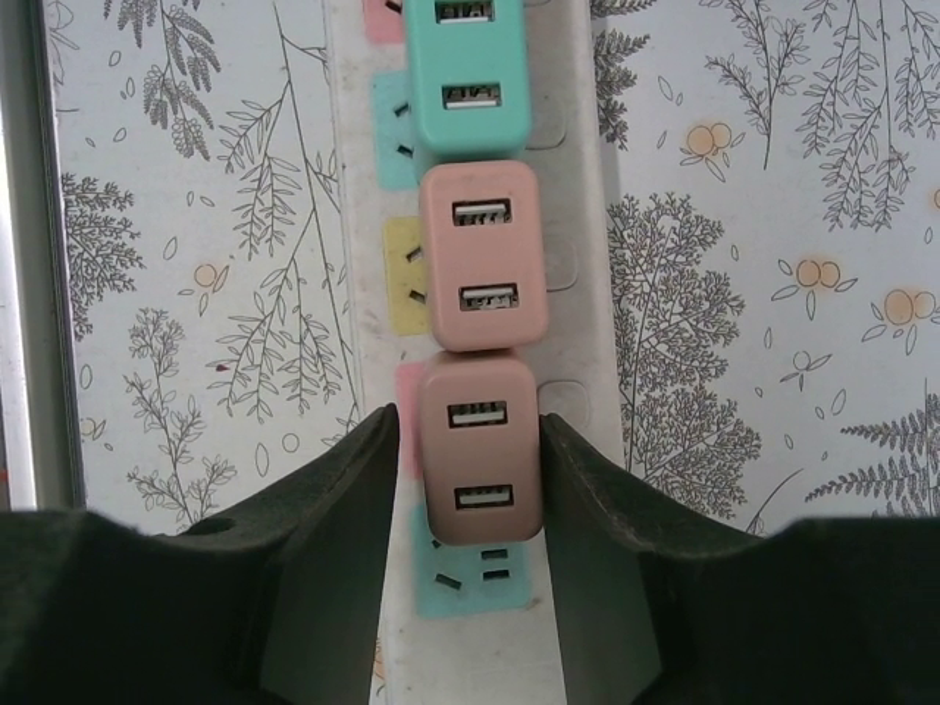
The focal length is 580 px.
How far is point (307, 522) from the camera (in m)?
0.076
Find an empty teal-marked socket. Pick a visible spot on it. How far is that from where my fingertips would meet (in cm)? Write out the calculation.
Where the fingertips would meet: at (466, 424), depth: about 14.9 cm
Empty teal-marked socket: at (463, 573), depth: about 17.0 cm
Ahead = object depth - fingertip depth = 17.0 - 14.9 = 2.1 cm
Right of the fingertips: about -0.1 cm
Down from the fingertips: about 4.7 cm
Distance = sqrt(ahead^2 + right^2 + down^2) = sqrt(2.1^2 + (-0.1)^2 + 4.7^2) = 5.1 cm
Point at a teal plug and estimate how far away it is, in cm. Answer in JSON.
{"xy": [470, 74], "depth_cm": 12.1}
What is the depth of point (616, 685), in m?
0.073
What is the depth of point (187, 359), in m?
0.192
